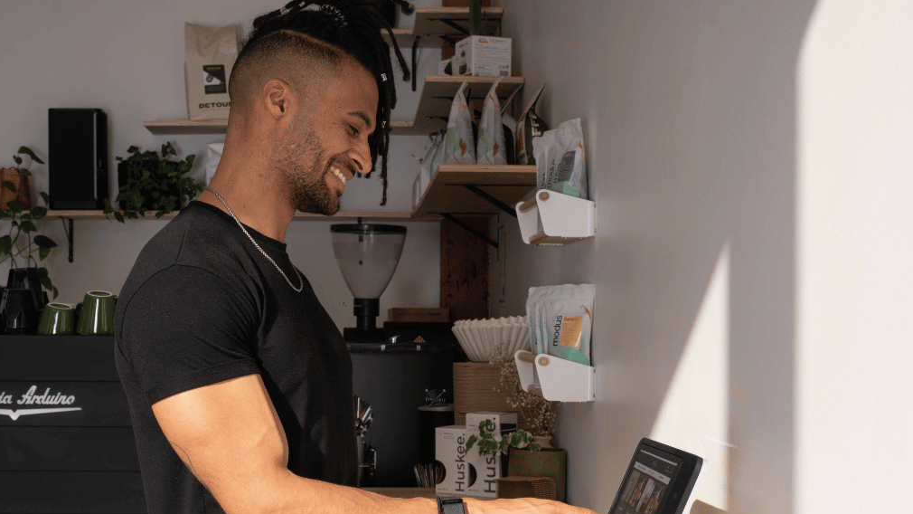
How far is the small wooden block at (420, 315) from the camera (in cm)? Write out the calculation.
Edges: (387, 315), (449, 315)
Real span ≈ 24.6 cm
Apparent span = 449 − 387 = 62 px
Focal length ≈ 1040 px
Depth = focal length × real span ÷ apparent span = 1040 × 24.6 ÷ 62 = 412.6 cm
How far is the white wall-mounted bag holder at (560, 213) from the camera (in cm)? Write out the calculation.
Edges: (517, 216), (595, 216)
Real span ≈ 15.6 cm
Apparent span = 595 − 517 = 78 px
Depth = focal length × real span ÷ apparent span = 1040 × 15.6 ÷ 78 = 208.0 cm
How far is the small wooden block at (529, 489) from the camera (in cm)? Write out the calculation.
Edges: (497, 487), (556, 488)
Real span ≈ 12.4 cm
Apparent span = √((556 − 497)² + (488 − 487)²) = 59 px
Depth = focal length × real span ÷ apparent span = 1040 × 12.4 ÷ 59 = 218.6 cm
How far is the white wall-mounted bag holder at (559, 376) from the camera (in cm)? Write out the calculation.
Edges: (517, 370), (594, 383)
Real span ≈ 15.7 cm
Apparent span = √((594 − 517)² + (383 − 370)²) = 78 px
Depth = focal length × real span ÷ apparent span = 1040 × 15.7 ÷ 78 = 209.3 cm
